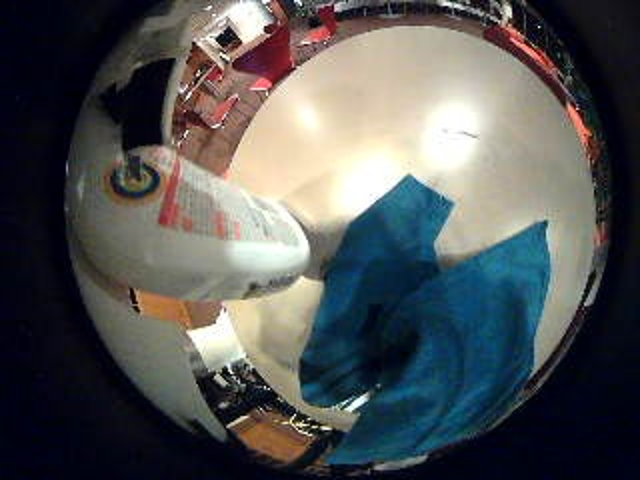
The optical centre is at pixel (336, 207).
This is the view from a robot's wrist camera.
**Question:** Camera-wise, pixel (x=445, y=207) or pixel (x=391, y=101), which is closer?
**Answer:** pixel (x=445, y=207)

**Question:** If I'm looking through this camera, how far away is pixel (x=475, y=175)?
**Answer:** 12.3 centimetres

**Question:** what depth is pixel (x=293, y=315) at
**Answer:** 14.1 centimetres

